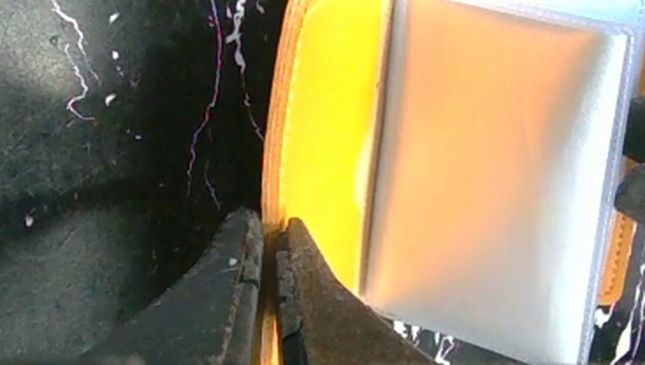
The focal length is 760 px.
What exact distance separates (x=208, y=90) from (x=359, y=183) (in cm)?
4.0

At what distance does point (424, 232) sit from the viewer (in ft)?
0.595

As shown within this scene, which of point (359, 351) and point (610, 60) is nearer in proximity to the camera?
point (359, 351)

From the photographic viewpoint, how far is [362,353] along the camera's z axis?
83 millimetres

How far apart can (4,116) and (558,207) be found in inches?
4.64

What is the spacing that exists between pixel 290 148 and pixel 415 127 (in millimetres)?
49

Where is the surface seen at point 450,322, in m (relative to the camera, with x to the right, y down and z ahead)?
(0.030, 0.033, 0.184)

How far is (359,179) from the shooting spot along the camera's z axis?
0.174 metres

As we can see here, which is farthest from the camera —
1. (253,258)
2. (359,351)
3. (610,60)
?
(610,60)

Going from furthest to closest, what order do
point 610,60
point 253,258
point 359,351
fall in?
point 610,60, point 253,258, point 359,351

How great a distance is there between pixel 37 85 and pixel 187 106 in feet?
0.115

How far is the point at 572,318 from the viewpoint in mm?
177

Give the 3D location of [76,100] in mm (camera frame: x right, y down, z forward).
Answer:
(-49, -16, 149)

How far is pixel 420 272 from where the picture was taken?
18.4 centimetres

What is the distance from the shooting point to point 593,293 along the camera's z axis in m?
0.178

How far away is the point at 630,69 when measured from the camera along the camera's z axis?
168mm

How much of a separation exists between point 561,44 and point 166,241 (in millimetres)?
98

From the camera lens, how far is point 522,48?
16.7 cm

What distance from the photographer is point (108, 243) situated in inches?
6.51

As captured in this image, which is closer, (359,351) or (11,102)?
(359,351)

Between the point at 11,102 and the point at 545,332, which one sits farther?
the point at 545,332

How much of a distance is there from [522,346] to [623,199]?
0.041 meters

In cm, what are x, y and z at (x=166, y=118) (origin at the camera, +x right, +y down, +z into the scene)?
(-3.4, -1.4, 16.5)
